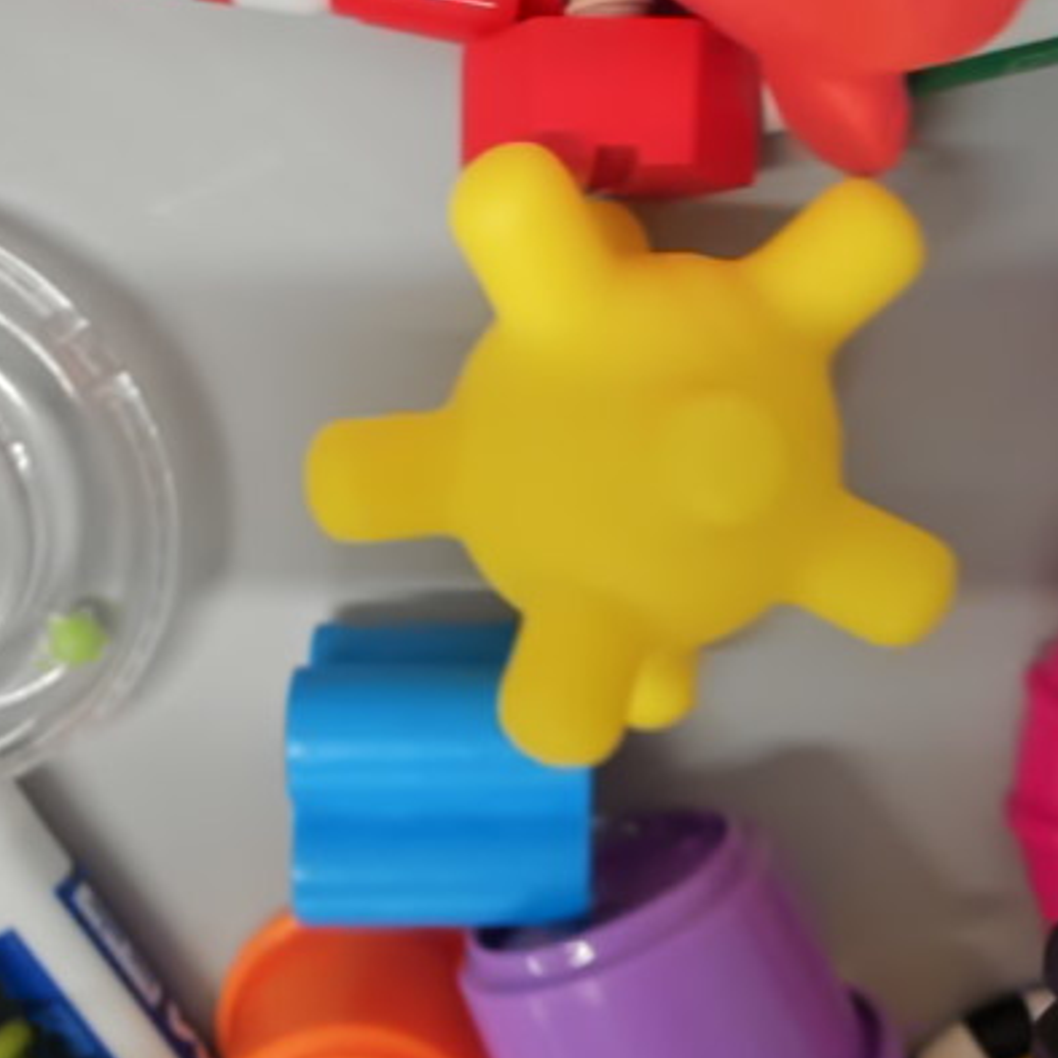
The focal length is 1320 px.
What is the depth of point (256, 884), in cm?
22.1
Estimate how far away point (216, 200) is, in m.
0.189
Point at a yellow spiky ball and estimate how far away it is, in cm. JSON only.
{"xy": [664, 457], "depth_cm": 13.9}
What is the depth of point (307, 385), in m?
0.197
